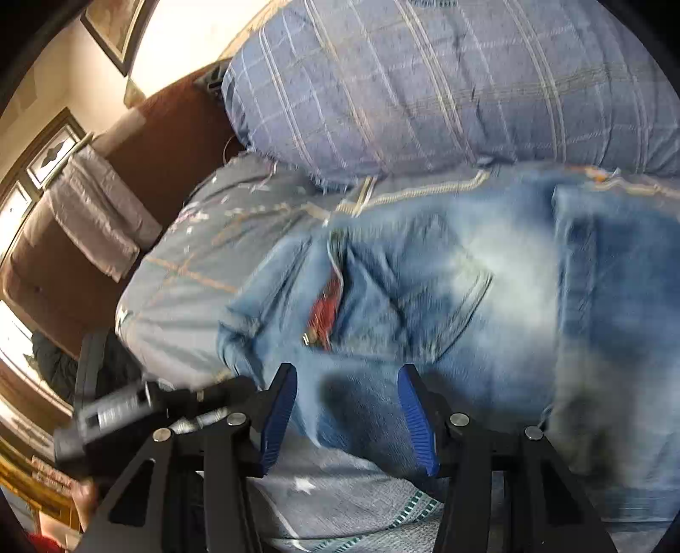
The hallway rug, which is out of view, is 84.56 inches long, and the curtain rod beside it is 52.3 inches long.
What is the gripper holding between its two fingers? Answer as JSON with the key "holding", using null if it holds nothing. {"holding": null}
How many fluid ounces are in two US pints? Two US pints contain 32 US fluid ounces.
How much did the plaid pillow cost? I can't tell the pillow's price from the photo.
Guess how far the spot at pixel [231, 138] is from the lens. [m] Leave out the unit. 0.575
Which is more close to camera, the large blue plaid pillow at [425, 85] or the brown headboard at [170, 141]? large blue plaid pillow
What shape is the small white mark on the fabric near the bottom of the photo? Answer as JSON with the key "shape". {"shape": "star"}
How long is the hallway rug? The hallway rug is 84.56 inches long.
